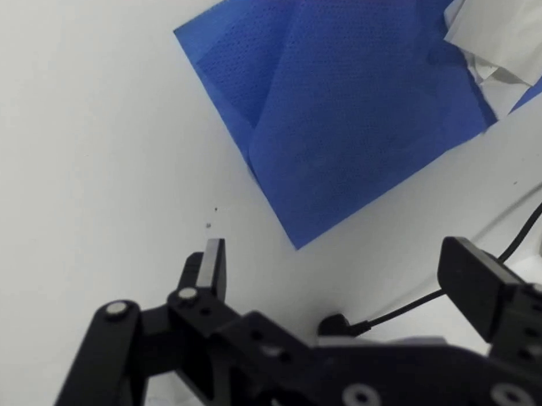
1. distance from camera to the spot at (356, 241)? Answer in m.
0.454 metres
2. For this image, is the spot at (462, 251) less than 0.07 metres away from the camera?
No
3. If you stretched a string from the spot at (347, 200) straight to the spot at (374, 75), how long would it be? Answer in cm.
12.8 centimetres
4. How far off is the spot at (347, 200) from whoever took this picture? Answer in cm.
41.2 centimetres
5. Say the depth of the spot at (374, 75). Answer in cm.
34.2 centimetres
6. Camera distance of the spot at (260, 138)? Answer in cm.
32.9 centimetres
